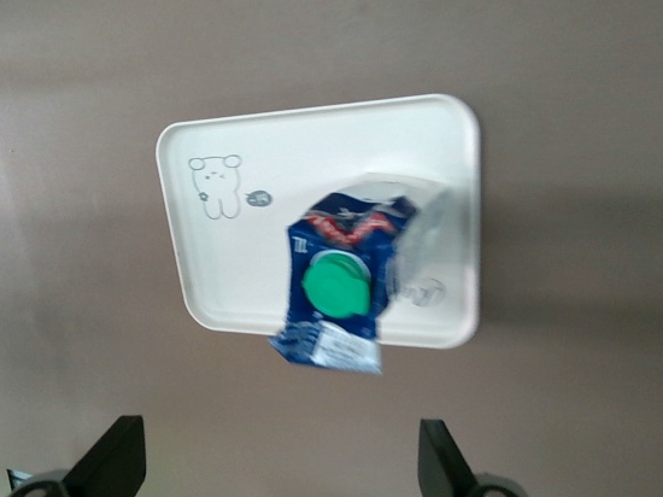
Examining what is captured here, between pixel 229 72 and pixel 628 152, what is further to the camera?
pixel 229 72

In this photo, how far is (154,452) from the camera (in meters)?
0.623

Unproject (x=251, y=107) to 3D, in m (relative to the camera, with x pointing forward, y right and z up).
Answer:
(0.434, -0.075, 0.130)

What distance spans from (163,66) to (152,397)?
0.402m

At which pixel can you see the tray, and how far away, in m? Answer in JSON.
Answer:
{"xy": [280, 175], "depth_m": 0.442}

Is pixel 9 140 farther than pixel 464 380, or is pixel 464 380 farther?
pixel 9 140

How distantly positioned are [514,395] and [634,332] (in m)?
0.114

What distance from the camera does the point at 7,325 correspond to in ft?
2.132

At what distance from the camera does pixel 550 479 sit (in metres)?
0.442

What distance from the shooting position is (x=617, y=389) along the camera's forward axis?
39.8cm

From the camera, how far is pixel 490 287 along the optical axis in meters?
0.408

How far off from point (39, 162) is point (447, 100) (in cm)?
46.8

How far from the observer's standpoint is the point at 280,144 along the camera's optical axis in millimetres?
433

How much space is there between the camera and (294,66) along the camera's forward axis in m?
0.409

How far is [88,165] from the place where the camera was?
1.695ft

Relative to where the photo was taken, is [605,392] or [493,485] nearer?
[493,485]

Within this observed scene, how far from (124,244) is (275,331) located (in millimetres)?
206

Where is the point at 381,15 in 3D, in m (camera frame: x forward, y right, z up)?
(0.375, 0.040, 0.185)
